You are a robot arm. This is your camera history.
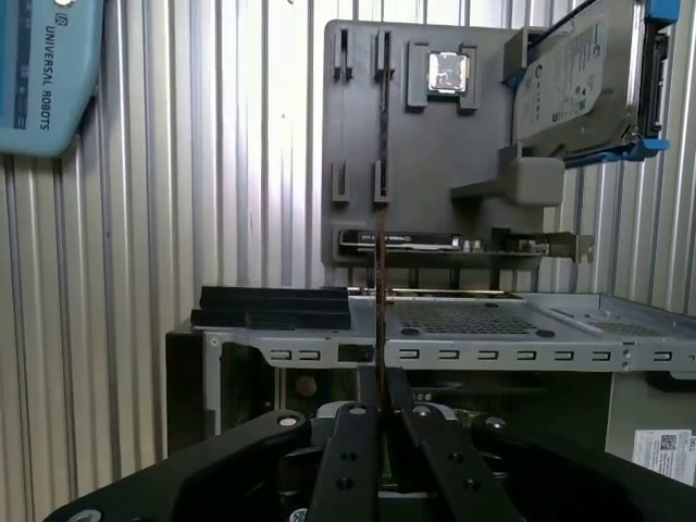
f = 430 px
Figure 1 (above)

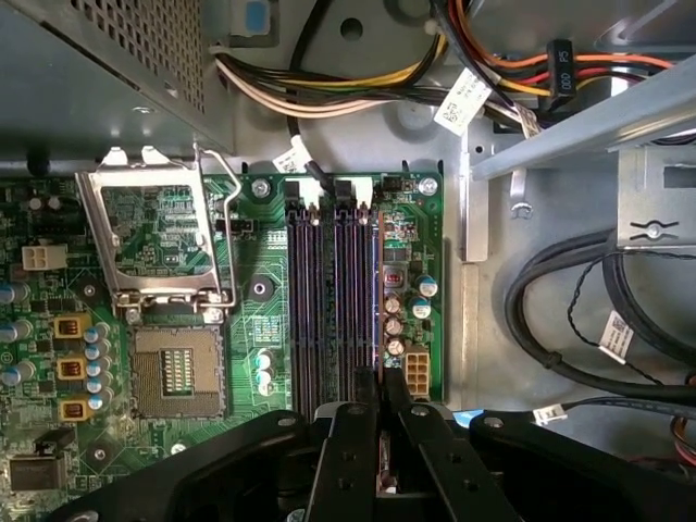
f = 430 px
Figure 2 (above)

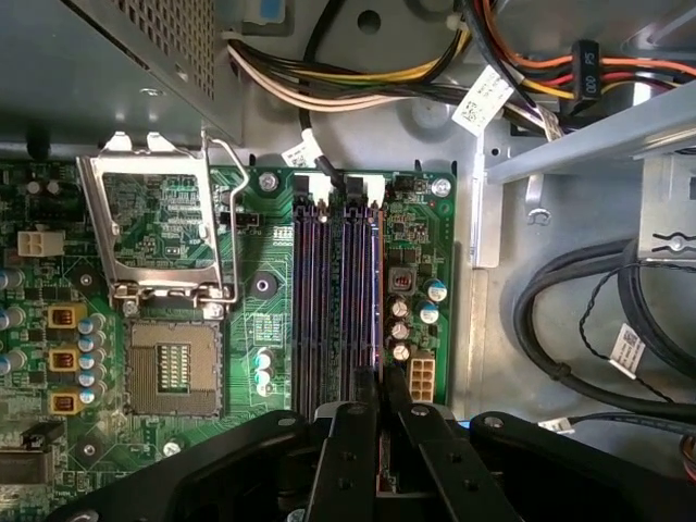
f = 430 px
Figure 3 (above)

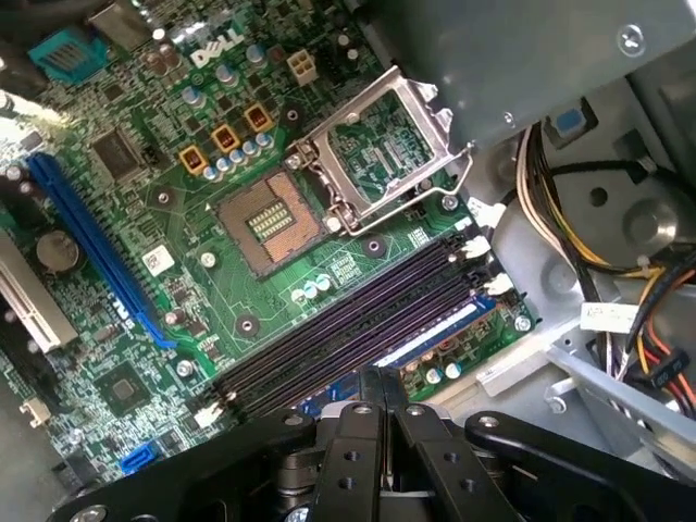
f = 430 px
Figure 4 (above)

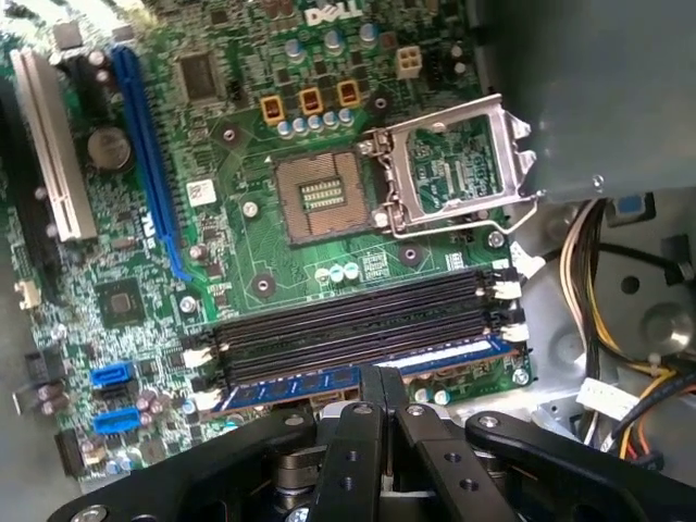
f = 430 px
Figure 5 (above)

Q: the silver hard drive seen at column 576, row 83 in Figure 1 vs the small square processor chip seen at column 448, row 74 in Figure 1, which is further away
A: The small square processor chip sits farther back.
